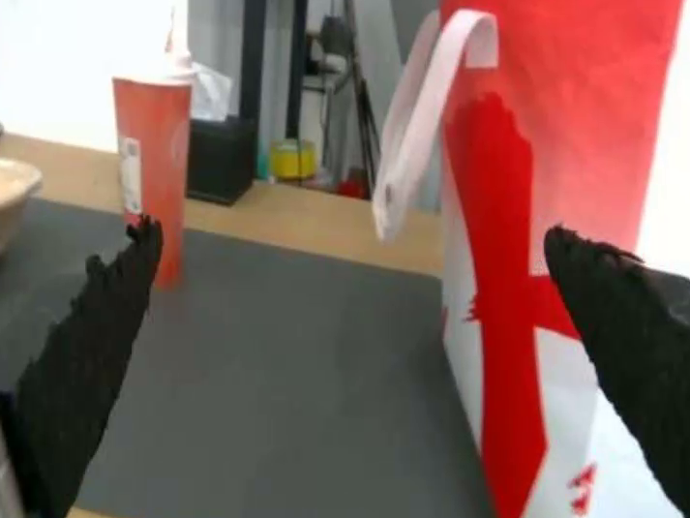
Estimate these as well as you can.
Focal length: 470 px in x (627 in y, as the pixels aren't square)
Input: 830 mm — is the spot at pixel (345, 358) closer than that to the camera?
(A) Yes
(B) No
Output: A
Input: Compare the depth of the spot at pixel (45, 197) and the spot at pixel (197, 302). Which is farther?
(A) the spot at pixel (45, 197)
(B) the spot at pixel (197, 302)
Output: A
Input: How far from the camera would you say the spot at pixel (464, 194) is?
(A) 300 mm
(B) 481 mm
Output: A
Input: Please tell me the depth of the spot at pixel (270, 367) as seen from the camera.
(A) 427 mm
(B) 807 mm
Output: A
